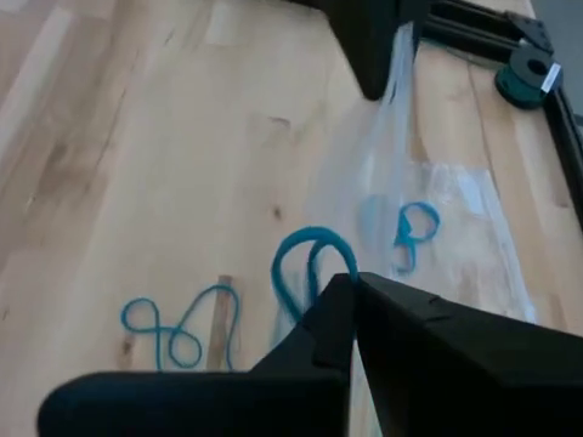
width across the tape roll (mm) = 71
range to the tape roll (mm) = 445
